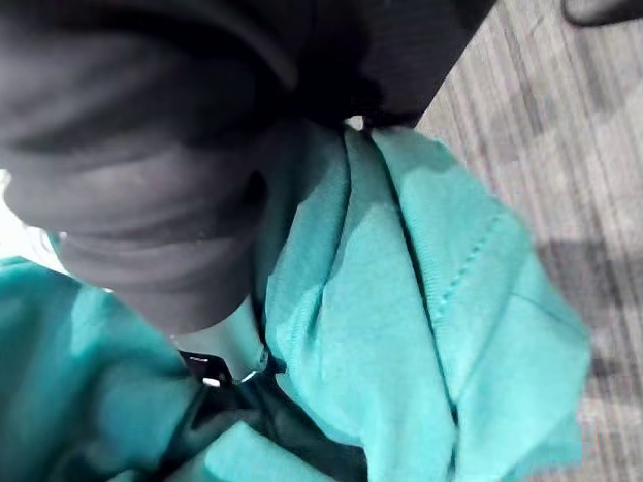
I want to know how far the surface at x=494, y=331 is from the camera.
About 5.8 centimetres from the camera.
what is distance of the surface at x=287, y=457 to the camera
Estimated at 7.3 centimetres.
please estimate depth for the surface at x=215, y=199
The camera is 4.6 centimetres from the surface at x=215, y=199.
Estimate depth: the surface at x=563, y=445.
It's about 5.7 centimetres away.
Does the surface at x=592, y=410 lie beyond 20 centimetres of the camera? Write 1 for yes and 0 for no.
1
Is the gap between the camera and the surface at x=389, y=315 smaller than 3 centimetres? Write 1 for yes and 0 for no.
0
